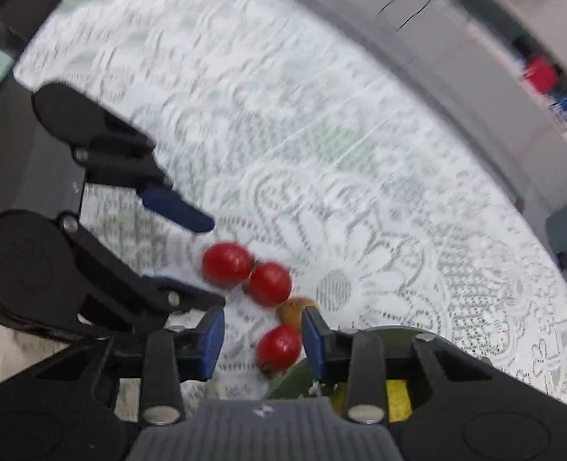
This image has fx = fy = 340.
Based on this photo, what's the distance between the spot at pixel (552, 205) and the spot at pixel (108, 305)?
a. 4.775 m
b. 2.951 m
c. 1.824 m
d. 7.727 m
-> c.
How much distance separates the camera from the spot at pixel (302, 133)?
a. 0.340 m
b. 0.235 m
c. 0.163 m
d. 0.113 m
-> a.
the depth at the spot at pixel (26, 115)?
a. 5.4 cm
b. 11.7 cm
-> b.
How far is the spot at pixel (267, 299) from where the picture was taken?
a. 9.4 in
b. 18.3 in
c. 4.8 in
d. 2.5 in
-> a.
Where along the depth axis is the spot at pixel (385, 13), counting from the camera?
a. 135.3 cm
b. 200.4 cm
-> a.
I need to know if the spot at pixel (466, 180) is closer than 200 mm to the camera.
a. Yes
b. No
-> b.
